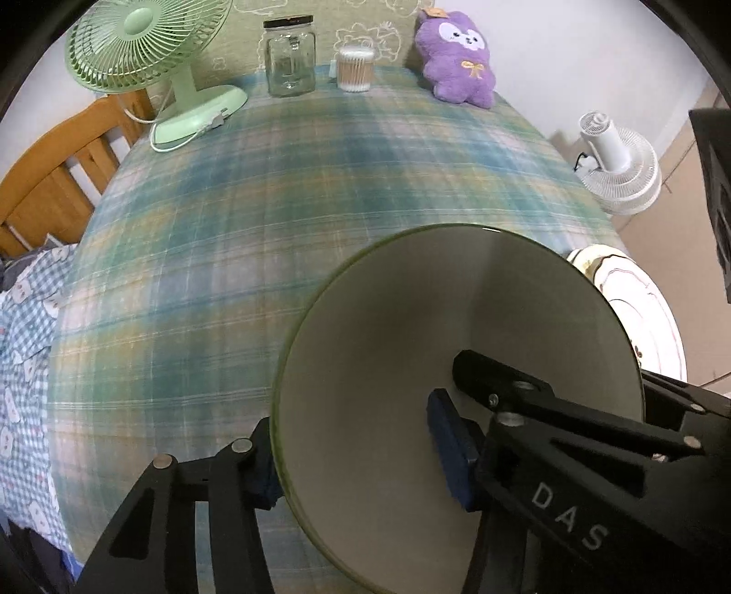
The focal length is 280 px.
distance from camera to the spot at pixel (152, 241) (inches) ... 7.8
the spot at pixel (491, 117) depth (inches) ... 13.6
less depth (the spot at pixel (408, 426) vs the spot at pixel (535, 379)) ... spot at pixel (535, 379)
